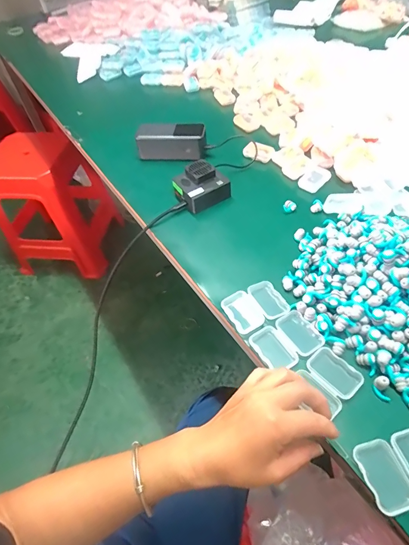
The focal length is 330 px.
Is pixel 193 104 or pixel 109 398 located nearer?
pixel 193 104

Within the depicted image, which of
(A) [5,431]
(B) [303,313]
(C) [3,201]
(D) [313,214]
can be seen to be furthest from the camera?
(C) [3,201]

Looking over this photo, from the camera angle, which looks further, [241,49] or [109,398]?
[109,398]

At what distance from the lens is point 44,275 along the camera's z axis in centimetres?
156.0

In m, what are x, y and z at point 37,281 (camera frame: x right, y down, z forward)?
(-0.772, 0.041, 1.540)

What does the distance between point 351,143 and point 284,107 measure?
0.21 metres

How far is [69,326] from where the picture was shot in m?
1.35

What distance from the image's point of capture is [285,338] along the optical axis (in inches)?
15.76

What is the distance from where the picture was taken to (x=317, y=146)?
0.62 meters

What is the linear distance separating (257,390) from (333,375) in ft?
0.39

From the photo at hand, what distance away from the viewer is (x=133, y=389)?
117.1 centimetres

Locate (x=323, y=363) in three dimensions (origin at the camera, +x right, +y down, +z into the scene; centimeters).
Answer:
(13.8, 10.6, 38.6)

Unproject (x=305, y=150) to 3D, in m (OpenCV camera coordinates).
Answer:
(0.188, -0.227, 0.619)

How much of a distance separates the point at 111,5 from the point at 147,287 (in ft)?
3.17

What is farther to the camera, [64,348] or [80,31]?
[64,348]

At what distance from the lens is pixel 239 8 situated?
1001 millimetres

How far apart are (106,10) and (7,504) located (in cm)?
127.6

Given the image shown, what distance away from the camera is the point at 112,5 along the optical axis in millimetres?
1054

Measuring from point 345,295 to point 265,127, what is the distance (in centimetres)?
42.6

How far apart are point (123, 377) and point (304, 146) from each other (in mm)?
954

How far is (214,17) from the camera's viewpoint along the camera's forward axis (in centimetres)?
98.7

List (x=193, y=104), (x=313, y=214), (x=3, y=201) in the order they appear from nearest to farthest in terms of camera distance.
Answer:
(x=313, y=214) < (x=193, y=104) < (x=3, y=201)

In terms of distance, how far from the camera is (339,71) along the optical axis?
0.72 m
